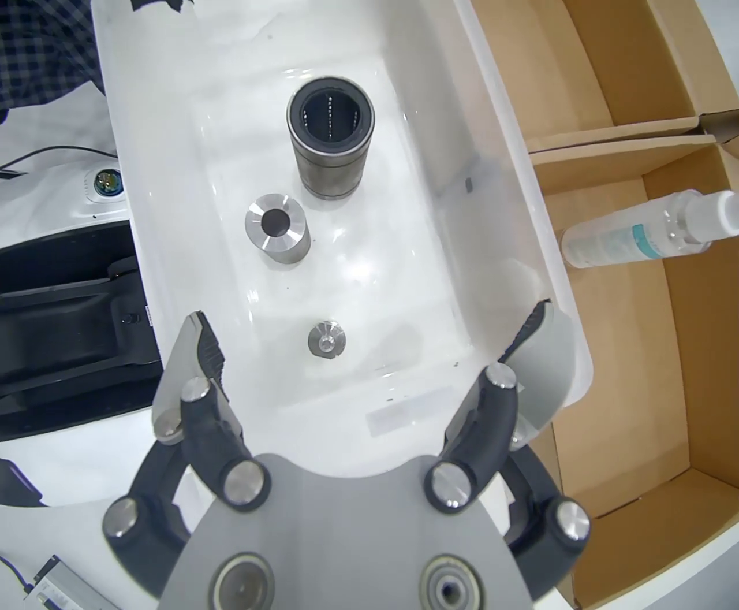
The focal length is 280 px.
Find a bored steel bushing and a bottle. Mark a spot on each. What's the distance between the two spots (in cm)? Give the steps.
Bored steel bushing: pixel (329, 113), depth ≈ 17.6 cm
Bottle: pixel (639, 225), depth ≈ 16.5 cm
Offset in the image plane ≈ 21.5 cm
Depth offset = 17.6 - 16.5 = 1.1 cm
Distance = sqrt(offset in the image plane^2 + depth offset^2) = sqrt(21.5^2 + 1.1^2) = 21.5 cm
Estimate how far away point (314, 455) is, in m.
0.22
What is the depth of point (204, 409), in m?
0.08
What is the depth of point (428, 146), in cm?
21.3
